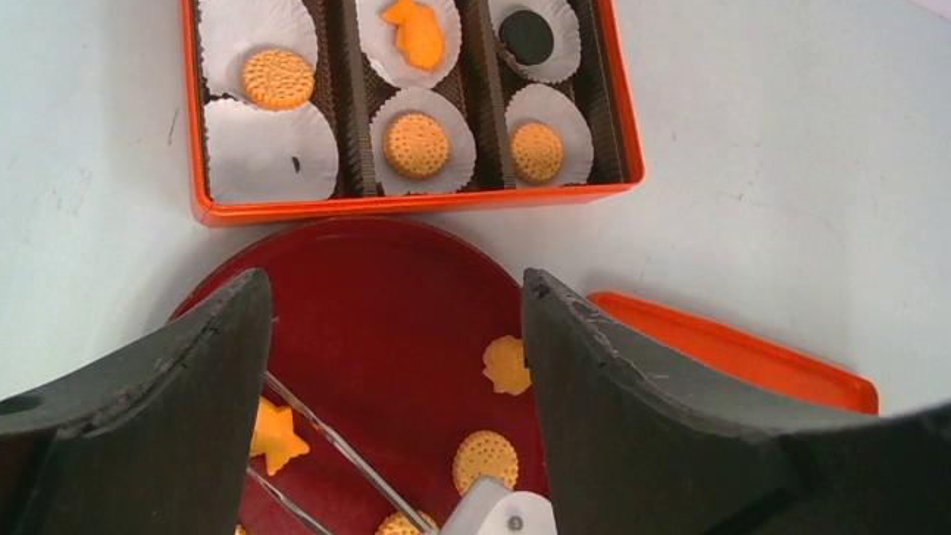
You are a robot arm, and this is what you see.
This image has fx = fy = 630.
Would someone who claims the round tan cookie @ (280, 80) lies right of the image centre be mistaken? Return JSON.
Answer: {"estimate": "yes"}
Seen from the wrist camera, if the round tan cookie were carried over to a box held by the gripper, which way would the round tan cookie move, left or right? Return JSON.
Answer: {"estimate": "right"}
